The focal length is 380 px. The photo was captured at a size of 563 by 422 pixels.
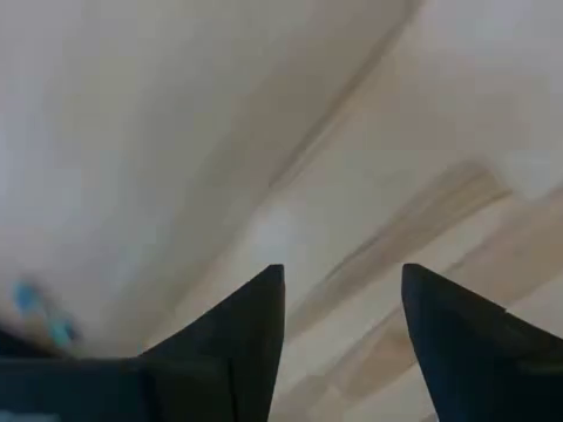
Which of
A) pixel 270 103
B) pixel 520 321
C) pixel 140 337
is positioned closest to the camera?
pixel 520 321

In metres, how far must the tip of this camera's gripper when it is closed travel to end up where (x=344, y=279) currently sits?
0.10

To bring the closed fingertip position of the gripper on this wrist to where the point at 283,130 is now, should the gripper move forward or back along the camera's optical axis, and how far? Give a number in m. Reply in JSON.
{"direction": "forward", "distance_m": 0.065}

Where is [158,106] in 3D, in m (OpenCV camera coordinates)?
(-0.055, -0.048, 0.178)

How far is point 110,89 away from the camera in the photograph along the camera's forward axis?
0.18 meters

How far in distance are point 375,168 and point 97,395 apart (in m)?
0.15

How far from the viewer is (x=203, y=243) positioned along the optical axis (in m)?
0.21

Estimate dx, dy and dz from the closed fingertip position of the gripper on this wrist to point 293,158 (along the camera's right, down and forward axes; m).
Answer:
(-0.012, -0.045, 0.071)

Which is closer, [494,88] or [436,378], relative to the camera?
[436,378]

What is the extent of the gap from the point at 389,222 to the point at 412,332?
0.329ft

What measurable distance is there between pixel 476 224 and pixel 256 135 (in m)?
0.12

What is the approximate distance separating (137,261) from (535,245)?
0.711ft

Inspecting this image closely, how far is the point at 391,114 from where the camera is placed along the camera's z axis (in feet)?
0.53

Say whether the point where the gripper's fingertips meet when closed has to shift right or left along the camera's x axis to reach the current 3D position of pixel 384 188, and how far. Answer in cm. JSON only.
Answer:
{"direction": "right", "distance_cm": 3.1}

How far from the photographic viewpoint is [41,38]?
0.562 feet

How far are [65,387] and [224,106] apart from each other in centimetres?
15.0

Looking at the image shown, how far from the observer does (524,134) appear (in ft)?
0.51

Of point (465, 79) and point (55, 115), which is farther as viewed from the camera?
point (55, 115)

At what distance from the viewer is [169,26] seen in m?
0.16

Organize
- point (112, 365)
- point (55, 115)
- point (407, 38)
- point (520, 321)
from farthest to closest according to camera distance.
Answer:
point (55, 115), point (407, 38), point (520, 321), point (112, 365)

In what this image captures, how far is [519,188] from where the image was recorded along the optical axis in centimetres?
16.8

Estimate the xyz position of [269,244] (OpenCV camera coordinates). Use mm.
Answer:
(-6, 18, 207)

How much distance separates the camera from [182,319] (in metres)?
0.25

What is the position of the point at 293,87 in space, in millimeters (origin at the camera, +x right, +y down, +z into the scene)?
(6, -53, 163)

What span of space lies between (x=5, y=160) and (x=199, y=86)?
0.384 ft

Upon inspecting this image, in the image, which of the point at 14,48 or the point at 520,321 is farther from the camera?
the point at 14,48

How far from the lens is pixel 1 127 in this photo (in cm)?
19.7
